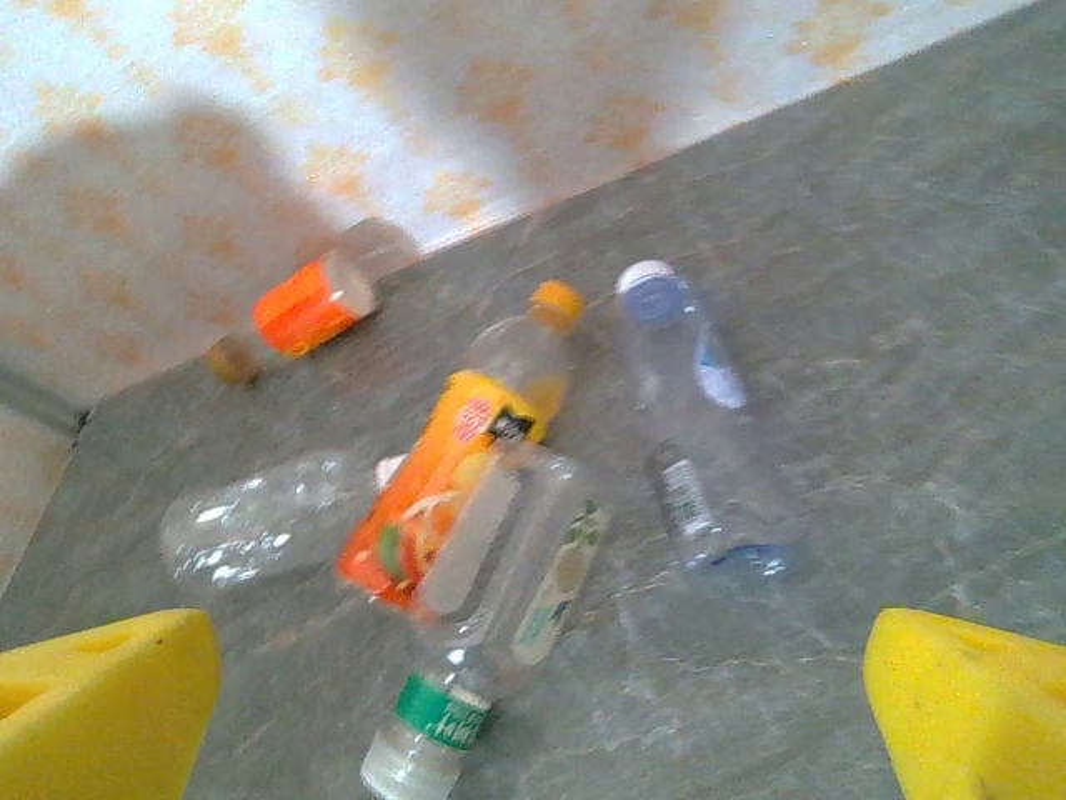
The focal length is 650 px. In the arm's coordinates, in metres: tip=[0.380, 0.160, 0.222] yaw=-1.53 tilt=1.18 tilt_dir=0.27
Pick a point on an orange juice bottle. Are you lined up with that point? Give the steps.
Orange juice bottle: at (508, 387)
Where the gripper would land if it went straight down: (815, 797)
Gap right in the image ≈ -0.101 m
Gap up in the image ≈ 0.188 m
Image right, in the arm's axes = (cos(yaw), sin(yaw)) = (cos(-1.53), sin(-1.53)) = (0.041, -0.999)
Image up, in the arm's axes = (-sin(yaw), cos(yaw)) = (0.999, 0.041)
Move = gap right × image right + gap up × image up = -0.101 × (0.041, -0.999) + 0.188 × (0.999, 0.041) = (0.184, 0.109) m
Goal = tip + move = (0.380, 0.160) + (0.184, 0.109) = (0.564, 0.269) m
Distance to move = √(0.184² + 0.109²) = 0.214 m
Lined up (within 0.02 m)? 0.214 ≥ 0.02, so no
